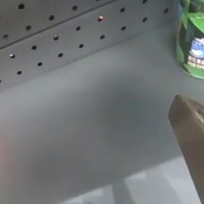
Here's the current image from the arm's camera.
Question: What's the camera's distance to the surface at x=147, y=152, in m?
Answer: 0.32 m

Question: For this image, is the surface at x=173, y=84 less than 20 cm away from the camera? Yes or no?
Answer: no

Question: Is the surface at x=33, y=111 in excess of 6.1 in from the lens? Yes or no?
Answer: yes

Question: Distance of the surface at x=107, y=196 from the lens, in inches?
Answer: 11 in

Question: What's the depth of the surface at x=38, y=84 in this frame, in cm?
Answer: 38 cm

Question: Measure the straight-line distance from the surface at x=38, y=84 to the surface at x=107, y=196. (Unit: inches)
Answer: 6 in

